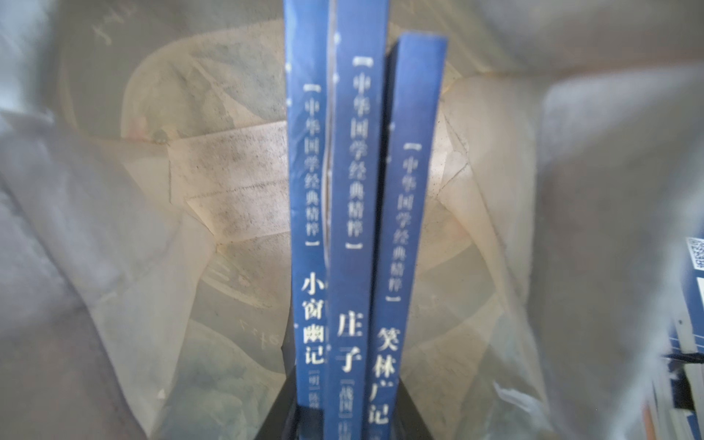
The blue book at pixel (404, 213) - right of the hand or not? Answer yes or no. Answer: yes
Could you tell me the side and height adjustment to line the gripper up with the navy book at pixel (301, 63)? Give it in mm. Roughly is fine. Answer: 9 to the left, then 93 up
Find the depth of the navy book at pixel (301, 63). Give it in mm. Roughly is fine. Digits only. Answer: 49
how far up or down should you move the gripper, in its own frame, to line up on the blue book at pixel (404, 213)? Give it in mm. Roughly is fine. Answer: 67 up
